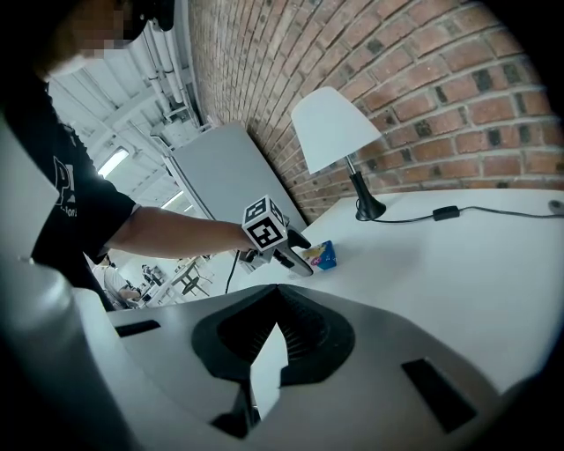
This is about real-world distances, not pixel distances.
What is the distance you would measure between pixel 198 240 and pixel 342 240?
1.163 ft

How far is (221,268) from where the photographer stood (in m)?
3.084

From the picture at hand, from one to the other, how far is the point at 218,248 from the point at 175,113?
85.32 inches

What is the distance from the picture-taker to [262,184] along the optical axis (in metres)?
0.849

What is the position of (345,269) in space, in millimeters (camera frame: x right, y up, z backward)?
(147, -107, -265)

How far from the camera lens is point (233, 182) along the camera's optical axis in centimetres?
78.6

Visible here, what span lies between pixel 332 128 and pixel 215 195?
71.8 cm

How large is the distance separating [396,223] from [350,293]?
0.691 feet

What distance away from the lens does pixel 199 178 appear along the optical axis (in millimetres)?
713

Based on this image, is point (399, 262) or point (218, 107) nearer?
point (399, 262)

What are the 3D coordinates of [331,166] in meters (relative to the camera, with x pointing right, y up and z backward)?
(0.233, 0.236, -0.539)

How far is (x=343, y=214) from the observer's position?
0.472 metres

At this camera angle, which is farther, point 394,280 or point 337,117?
point 337,117

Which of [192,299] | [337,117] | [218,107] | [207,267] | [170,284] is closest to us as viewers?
[337,117]

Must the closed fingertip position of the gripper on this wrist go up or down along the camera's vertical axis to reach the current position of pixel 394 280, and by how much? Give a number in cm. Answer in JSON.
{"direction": "down", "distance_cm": 4.9}

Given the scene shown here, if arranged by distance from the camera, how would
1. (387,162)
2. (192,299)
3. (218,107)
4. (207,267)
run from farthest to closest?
(207,267) → (192,299) → (218,107) → (387,162)

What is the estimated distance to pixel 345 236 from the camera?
1.182ft

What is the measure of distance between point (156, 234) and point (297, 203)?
3.134ft

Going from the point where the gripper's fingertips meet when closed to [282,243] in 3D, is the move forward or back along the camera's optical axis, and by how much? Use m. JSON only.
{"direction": "forward", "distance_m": 0.163}

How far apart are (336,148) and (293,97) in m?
0.399

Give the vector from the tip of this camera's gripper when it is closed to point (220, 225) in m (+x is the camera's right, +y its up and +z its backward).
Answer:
(-0.109, 0.042, -0.145)

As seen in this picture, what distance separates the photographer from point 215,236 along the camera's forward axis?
0.788 feet

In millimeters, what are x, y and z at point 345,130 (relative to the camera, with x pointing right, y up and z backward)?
(138, 185, -227)

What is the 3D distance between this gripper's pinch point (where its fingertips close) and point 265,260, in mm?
165

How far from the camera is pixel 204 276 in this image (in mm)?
3074

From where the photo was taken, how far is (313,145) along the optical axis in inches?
11.42

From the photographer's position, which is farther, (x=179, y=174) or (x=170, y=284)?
(x=170, y=284)
